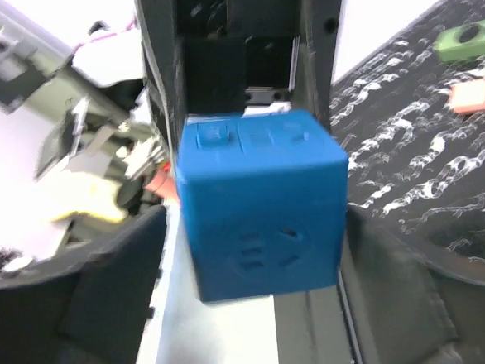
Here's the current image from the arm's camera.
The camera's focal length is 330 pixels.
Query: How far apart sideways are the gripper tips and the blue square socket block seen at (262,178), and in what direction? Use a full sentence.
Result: The off-center distance of the blue square socket block from the gripper centerline is 0.3 centimeters right.
